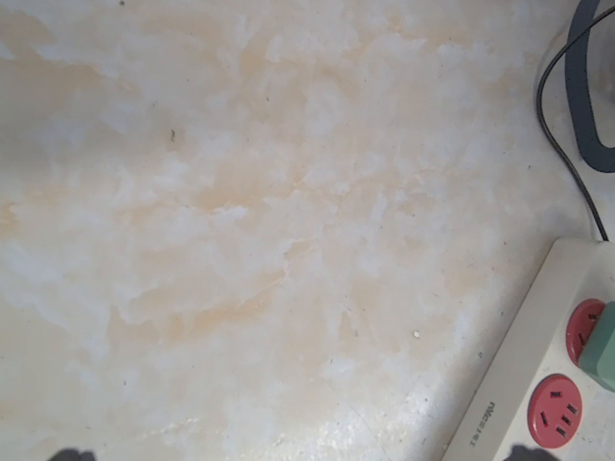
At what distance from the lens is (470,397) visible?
0.258 meters

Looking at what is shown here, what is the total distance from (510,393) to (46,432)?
0.733 ft

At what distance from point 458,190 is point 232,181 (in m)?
0.126

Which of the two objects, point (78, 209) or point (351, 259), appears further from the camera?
point (351, 259)

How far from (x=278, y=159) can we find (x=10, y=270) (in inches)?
4.74

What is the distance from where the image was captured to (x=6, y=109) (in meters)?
0.166

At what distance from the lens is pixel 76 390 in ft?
0.597

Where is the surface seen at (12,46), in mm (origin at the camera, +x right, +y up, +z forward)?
(-116, 68, 165)

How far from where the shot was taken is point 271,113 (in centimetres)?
20.5

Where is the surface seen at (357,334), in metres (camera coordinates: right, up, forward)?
(0.025, -0.049, 0.229)

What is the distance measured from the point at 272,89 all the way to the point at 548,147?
0.567 feet

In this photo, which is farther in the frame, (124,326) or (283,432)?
(283,432)

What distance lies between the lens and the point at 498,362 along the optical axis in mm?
259

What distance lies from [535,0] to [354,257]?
179 mm

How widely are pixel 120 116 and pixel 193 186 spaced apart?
0.041 m

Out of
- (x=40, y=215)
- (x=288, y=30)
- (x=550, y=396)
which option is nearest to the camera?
(x=40, y=215)

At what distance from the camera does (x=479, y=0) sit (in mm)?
244

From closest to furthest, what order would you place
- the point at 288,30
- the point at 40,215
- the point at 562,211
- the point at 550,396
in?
the point at 40,215 → the point at 288,30 → the point at 550,396 → the point at 562,211

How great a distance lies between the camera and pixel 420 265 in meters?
0.240

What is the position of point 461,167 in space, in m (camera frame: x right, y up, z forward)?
(0.084, 0.033, 0.246)

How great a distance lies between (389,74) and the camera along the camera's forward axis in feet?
0.743

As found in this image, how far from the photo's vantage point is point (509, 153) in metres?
0.258

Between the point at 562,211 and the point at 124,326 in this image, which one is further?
the point at 562,211
